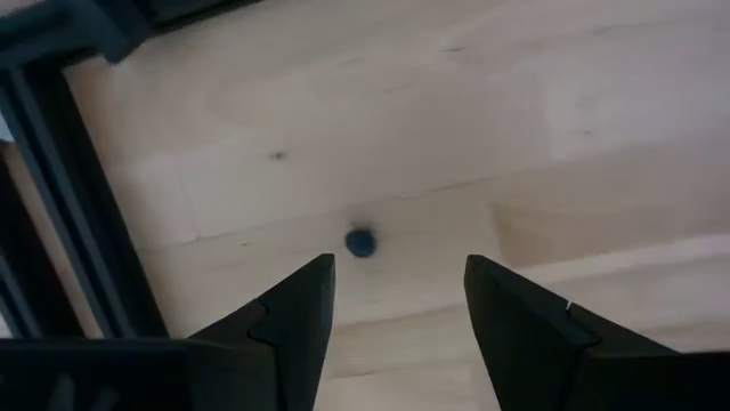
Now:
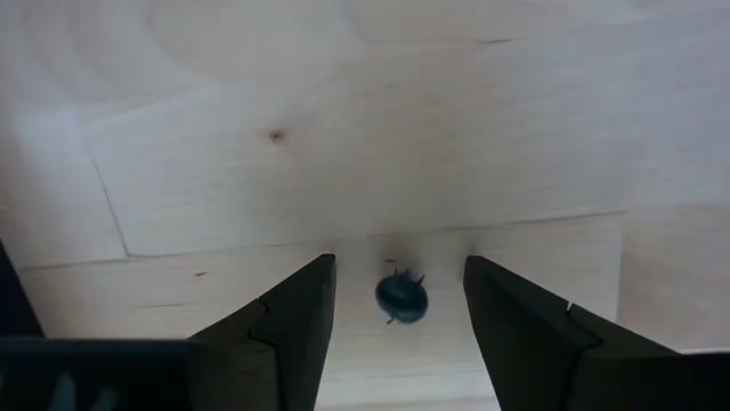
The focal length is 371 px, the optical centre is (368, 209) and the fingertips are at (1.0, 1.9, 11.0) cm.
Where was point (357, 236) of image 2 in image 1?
[331, 209]
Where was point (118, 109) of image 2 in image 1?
[191, 152]
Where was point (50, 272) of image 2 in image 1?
[155, 253]
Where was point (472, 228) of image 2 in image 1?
[399, 198]
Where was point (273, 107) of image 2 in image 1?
[276, 141]
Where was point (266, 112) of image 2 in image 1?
[272, 144]
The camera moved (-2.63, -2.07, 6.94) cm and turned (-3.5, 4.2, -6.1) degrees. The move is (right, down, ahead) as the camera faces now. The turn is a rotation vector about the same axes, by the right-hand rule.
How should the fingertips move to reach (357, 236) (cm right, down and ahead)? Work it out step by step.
In image 1: (331, 209)
Lens distortion: small
With the camera's turn undone = (331, 209) rotated by (3.5, -4.2, 6.1) degrees = (305, 181)
Disparity in y = 181 - 236 = -55 px
Pixels from centre = 181 - 209 = -28 px
Depth = (focal length × move down - pixels from centre × move ahead) / disparity = (371 × (-2.07) - (-28) × 6.94) / (-55) = (-767.97 - (-194.32)) / (-55) = -573.65 / (-55) = 10.4 cm
Right of the camera = (x - centre x) × depth / focal length = (357 - 368) × 10.4 / 371 = -0.3 cm
Down from the camera = (y - centre y) × depth / focal length = (236 - 209) × 10.4 / 371 = 0.8 cm
From the fingertips = (right, down, depth) - fingertips = (-0.3, 0.8, 10.4) - (1.0, 1.9, 11.0) = (-1.3, -1.1, -0.6) cm
Would closing now pinch that exact spot? maybe
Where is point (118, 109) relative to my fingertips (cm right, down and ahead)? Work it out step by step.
In image 1: (191, 152)
Lens distortion: small
With the camera's turn undone = (191, 152) rotated by (3.5, -4.2, 6.1) degrees = (163, 105)
Disparity in x = 163 - 118 = 45 px
Pixels from centre = 163 - 368 = -205 px
Depth = (focal length × move right - pixels from centre × move ahead) / disparity = (371 × (-2.63) - (-205) × 6.94) / 45 = (-975.73 - (-1422.7)) / 45 = 446.97 / 45 = 9.9 cm
Right of the camera ≈ -6.8 cm
Down from the camera ≈ -2.7 cm
From the fingertips = (right, down, depth) - fingertips = (-6.8, -2.7, 9.9) - (1.0, 1.9, 11.0) = (-7.8, -4.6, -1.1) cm
Would closing now pinch that exact spot? no
